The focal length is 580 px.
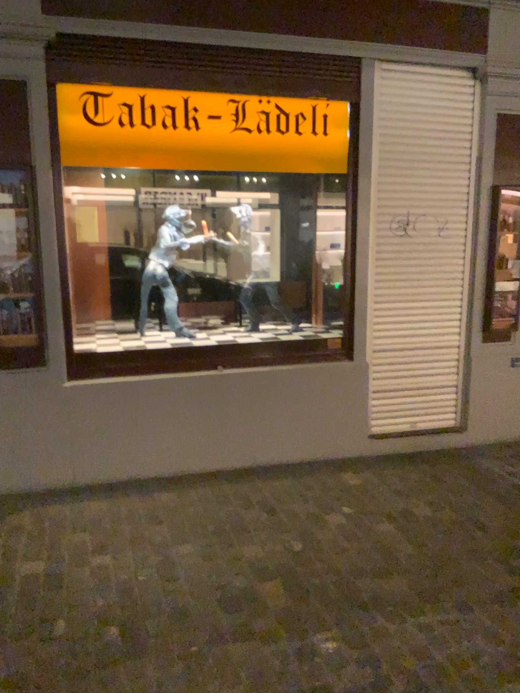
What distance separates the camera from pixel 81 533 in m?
2.91

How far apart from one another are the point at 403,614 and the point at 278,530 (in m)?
0.81

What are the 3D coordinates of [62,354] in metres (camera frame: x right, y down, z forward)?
(-1.14, 0.09, 3.35)

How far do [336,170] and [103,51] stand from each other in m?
1.56

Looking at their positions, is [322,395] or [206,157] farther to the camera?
[322,395]

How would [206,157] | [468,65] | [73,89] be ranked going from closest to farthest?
[73,89]
[206,157]
[468,65]

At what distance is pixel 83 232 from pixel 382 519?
92.2 inches

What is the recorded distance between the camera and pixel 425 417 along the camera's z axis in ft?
13.7

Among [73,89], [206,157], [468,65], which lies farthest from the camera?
[468,65]

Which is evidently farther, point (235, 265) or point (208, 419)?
point (235, 265)

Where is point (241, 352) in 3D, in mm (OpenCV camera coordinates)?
(-117, 86, 3791)

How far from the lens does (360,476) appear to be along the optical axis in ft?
12.0

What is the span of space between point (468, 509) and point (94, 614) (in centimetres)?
207

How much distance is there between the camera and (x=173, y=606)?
7.81 feet

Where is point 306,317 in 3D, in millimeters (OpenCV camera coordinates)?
(377, -177, 4609)

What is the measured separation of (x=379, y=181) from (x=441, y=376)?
146 centimetres

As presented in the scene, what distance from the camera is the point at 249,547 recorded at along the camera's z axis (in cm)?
283

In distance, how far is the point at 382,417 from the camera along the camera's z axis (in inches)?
161

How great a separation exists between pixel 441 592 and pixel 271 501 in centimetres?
109

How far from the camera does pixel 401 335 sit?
158 inches

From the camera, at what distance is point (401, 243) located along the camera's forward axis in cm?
392

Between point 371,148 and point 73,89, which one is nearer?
point 73,89

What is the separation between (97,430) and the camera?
346 centimetres
